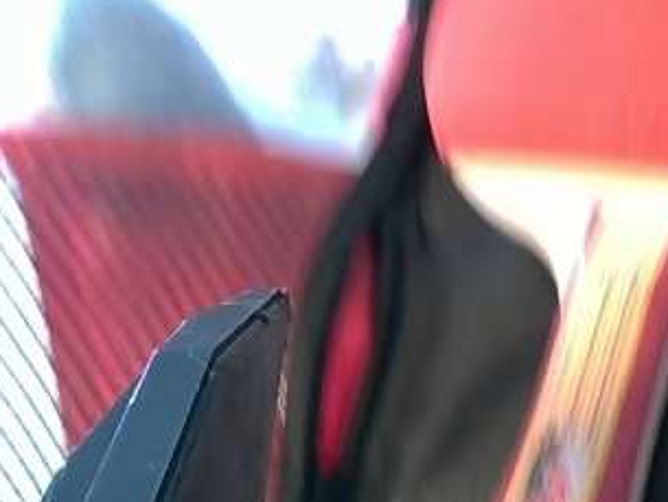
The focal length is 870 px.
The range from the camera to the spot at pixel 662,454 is seventeen centimetres.
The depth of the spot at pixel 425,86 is twenty-five centimetres.
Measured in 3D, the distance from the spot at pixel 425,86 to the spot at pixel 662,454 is thirteen centimetres.
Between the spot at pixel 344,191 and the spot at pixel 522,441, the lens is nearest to the spot at pixel 522,441.
